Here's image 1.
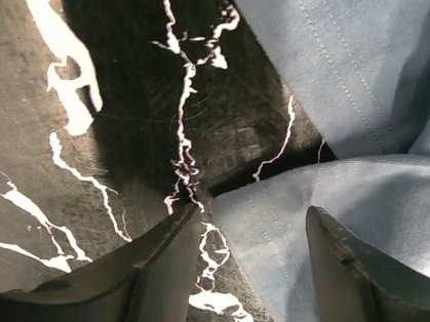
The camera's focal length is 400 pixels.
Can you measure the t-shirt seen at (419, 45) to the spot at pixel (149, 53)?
8.3 cm
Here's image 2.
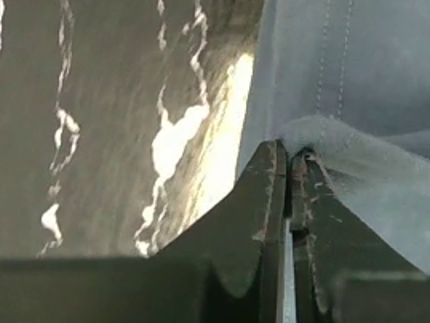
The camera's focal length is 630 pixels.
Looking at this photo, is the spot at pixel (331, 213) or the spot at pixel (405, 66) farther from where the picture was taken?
The spot at pixel (405, 66)
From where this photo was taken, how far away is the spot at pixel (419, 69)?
18.1 cm
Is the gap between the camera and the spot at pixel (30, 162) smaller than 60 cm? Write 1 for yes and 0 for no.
1
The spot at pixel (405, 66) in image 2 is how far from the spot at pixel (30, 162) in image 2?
13.2 cm
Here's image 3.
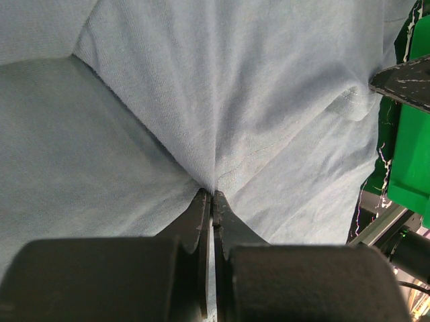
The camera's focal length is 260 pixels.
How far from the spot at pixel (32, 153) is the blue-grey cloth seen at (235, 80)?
10.9 cm
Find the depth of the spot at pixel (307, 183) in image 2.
12.0 cm
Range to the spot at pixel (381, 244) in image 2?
9.0 cm
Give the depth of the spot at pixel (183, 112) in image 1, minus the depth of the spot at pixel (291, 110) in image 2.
-6.3 cm
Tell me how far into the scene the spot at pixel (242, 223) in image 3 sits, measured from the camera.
9.6 cm
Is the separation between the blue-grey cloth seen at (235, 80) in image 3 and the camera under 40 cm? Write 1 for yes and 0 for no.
1
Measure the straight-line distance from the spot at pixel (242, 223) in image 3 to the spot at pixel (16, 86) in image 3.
10.0 cm
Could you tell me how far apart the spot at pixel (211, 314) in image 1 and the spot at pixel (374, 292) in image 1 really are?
13.8 cm
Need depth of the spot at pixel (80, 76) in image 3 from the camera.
10.9 cm
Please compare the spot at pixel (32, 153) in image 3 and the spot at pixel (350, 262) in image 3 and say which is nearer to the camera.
The spot at pixel (350, 262) in image 3
